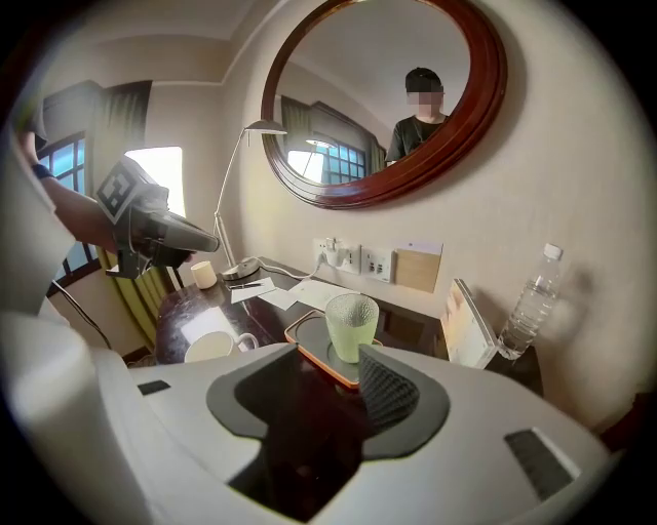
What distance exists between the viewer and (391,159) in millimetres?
273

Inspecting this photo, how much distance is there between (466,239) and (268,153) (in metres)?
0.702

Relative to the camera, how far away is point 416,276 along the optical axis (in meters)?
0.335

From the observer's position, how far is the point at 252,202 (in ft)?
2.547

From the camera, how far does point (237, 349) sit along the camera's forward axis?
196 millimetres

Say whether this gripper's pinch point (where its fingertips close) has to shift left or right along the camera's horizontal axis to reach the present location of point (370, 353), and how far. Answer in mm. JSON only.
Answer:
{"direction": "right", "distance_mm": 32}

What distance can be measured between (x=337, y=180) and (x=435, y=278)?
342mm

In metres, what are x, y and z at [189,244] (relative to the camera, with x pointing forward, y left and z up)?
(0.162, 0.188, 0.027)

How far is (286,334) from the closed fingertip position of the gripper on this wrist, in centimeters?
22.7

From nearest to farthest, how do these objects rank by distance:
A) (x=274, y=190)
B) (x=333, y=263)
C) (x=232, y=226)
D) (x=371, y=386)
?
(x=371, y=386)
(x=333, y=263)
(x=274, y=190)
(x=232, y=226)

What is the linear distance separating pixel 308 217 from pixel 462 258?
0.456m

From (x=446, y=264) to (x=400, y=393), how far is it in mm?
312

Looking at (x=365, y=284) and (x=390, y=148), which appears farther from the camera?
(x=365, y=284)

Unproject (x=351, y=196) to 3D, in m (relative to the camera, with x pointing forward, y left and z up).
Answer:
(0.357, -0.051, 0.168)

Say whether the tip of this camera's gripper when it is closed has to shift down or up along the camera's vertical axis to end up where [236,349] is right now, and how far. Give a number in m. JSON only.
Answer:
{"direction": "down", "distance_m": 0.073}

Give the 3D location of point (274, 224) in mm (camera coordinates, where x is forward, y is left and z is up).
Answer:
(677, 259, 190)

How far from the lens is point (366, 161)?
312mm

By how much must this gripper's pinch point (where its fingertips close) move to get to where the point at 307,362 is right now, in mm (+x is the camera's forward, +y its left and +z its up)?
(146, 36, -125)

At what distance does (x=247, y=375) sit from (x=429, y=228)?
1.170 ft

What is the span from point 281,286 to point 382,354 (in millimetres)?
477

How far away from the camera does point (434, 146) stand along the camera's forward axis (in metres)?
0.206

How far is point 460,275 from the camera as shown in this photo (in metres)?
0.266

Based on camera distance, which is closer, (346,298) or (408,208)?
(346,298)

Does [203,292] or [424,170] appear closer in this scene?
[424,170]

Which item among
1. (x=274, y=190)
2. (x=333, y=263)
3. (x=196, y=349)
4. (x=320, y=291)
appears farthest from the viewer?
(x=274, y=190)

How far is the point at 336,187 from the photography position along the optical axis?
1.251 feet

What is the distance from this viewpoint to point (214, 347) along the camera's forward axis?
0.678ft
